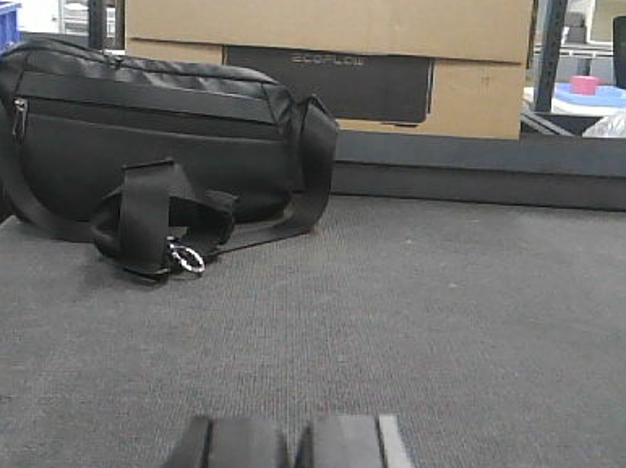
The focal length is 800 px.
Of the belt located at 146,219 and the cardboard box located at 330,28, which one is farther from the camera?
cardboard box

I want to know how far the black strap bag located at 143,148 is from the camera. I need it in centimetres.
73.2

What's the camera's distance to the point at 150,63 in centimetres?
77.0

The point at 587,303 vs the point at 184,363, which is nearer the lens?
point at 184,363

What's the distance from my viewpoint to the point at 557,400 in centimetres?
47.6

If I'm looking through this camera, how far away is the point at 537,302 in centimetres?
63.1

Not the pixel distance, the real one: how far is the black strap bag located at 143,148 from the belt located at 146,219 in centimetres?
14.0

If I'm looking through this camera, how far away is the point at 383,114 in centimetres?
90.4

